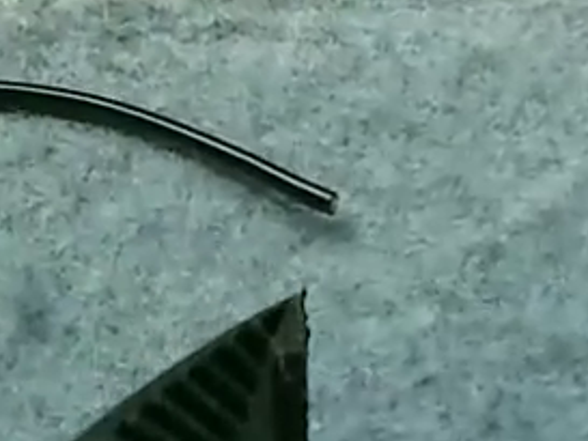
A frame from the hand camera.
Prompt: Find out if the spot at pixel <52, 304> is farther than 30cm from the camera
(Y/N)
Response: N.

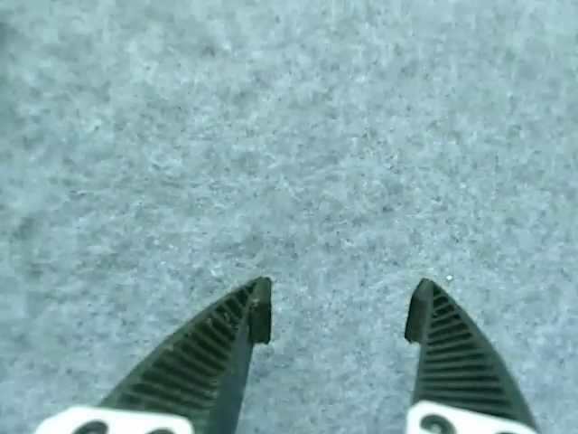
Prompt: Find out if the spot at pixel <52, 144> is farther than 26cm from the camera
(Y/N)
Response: N.

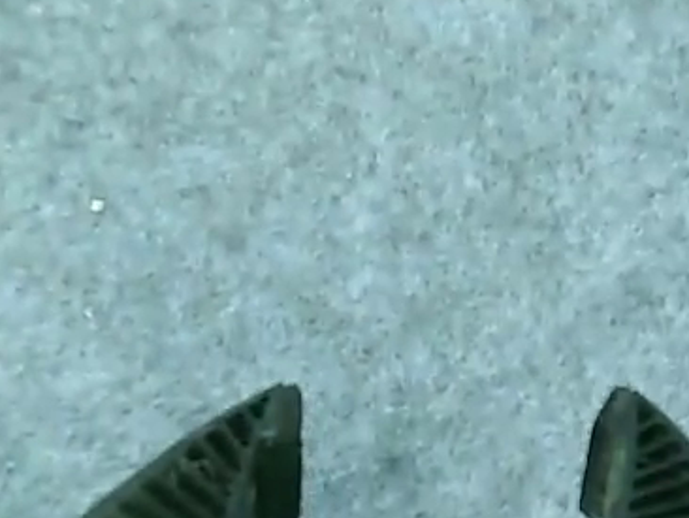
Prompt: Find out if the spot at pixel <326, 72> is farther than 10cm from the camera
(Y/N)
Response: Y.

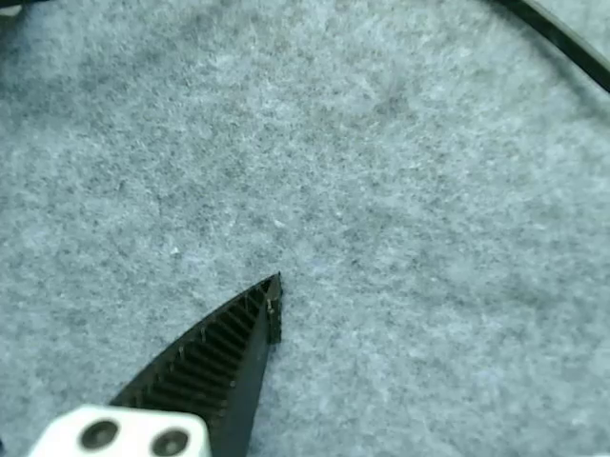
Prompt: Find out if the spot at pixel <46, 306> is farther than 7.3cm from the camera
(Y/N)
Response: Y.

